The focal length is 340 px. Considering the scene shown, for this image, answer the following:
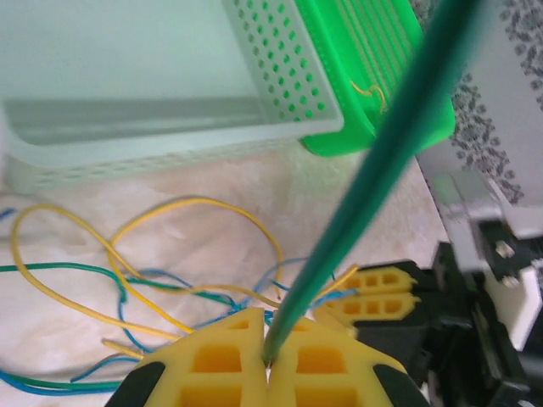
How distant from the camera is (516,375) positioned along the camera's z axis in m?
0.14

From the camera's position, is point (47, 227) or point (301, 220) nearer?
point (47, 227)

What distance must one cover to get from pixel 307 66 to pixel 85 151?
225 millimetres

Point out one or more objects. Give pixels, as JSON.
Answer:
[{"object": "green cable", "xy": [373, 170]}]

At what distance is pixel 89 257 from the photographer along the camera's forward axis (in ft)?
0.71

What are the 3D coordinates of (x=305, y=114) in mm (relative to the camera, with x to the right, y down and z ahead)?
(38, -89, 322)

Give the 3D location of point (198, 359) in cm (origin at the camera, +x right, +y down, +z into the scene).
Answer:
(-1.4, 3.2, 6.9)

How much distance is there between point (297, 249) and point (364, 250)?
4.41 inches

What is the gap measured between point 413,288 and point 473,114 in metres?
0.50

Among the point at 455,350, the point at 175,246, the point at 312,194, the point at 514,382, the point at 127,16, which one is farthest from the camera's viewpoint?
the point at 312,194

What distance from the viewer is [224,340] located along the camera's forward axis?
0.240 feet

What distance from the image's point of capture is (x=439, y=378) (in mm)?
182

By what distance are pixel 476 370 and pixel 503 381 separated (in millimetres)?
20

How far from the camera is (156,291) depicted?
0.774ft

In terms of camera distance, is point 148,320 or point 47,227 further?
point 148,320

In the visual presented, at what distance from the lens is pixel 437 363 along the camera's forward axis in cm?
18.0

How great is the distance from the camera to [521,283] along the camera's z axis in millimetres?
149

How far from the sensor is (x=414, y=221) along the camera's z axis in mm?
503
